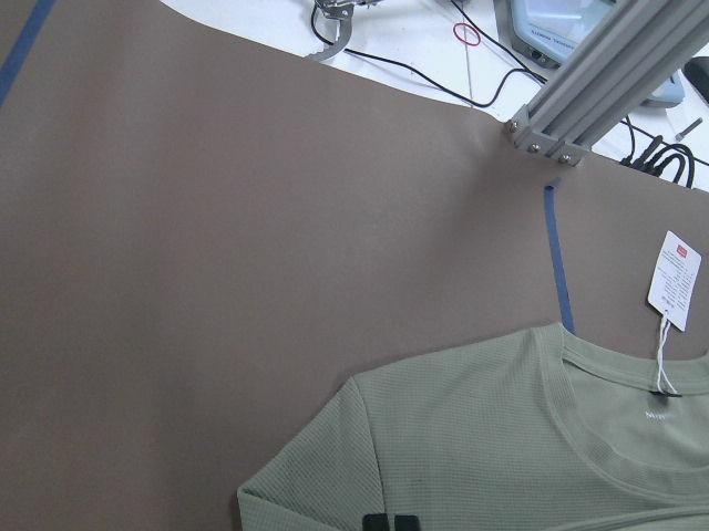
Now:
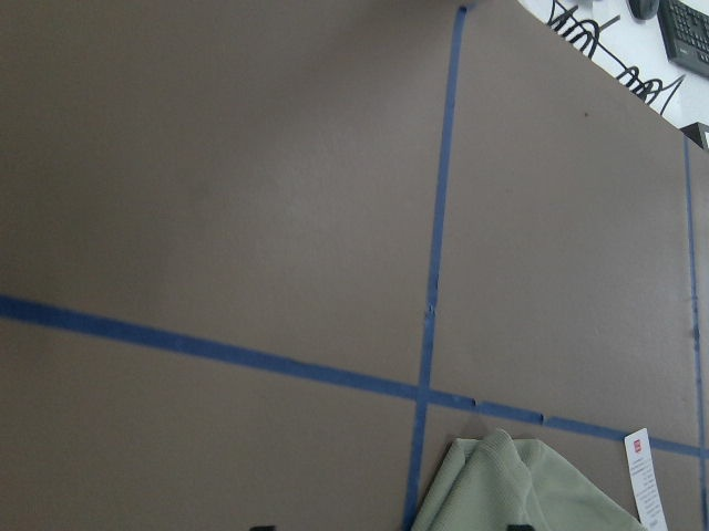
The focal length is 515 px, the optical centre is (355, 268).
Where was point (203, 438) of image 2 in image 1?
out of view
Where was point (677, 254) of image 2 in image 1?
out of view
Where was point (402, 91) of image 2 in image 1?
[526, 366]
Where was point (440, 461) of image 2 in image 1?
out of view
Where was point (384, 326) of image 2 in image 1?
out of view
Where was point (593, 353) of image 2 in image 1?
out of view
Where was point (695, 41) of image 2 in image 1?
out of view
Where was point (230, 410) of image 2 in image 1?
out of view
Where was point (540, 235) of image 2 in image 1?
out of view
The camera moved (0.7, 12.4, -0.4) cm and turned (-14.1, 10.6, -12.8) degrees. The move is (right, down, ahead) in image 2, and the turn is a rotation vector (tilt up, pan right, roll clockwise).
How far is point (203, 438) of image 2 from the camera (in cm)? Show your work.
Same point in image 1: out of view, so can't triangulate
Depth by eye ≈ 25.9 cm
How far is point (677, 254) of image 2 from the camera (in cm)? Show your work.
Same point in image 1: out of view, so can't triangulate
Depth by eye ≈ 59.1 cm
